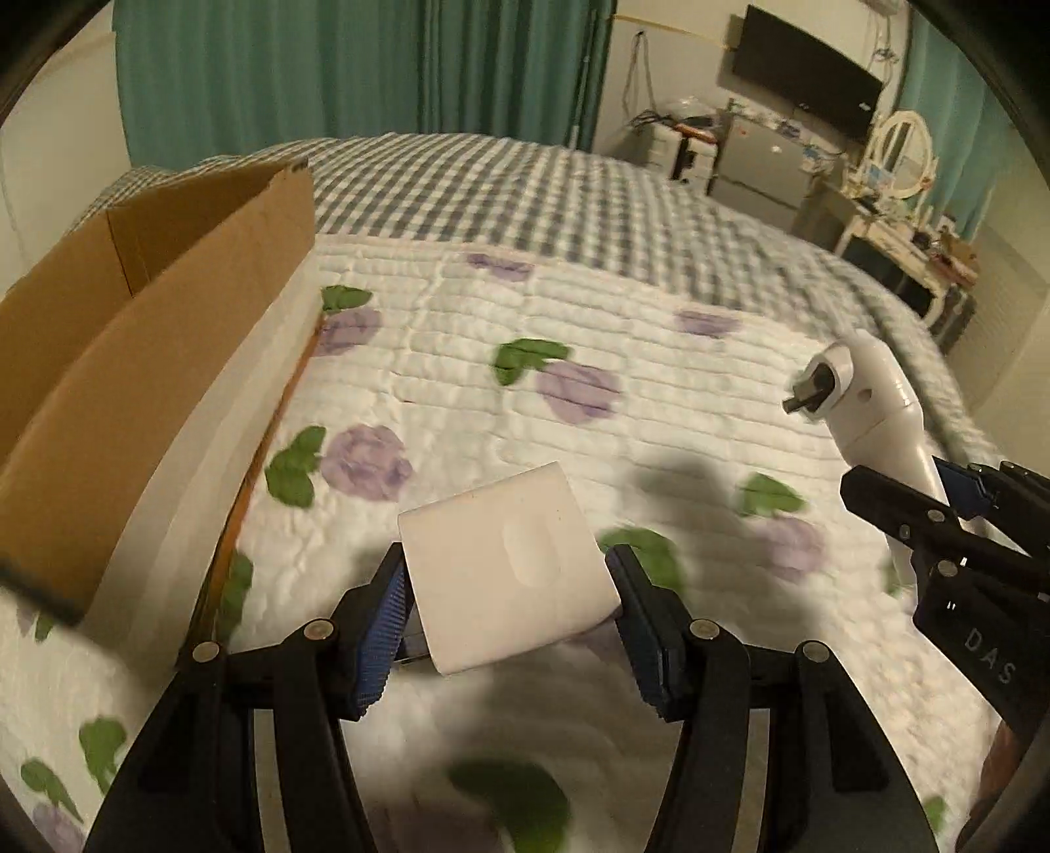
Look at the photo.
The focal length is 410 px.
Suppose the picture is rotated 270 degrees counterclockwise. Is the small fridge at x=762, y=165 then in the bottom or top half?
bottom
Should a rope on the small fridge at x=762, y=165 be pulled leftwards to centre it in the frame?
yes
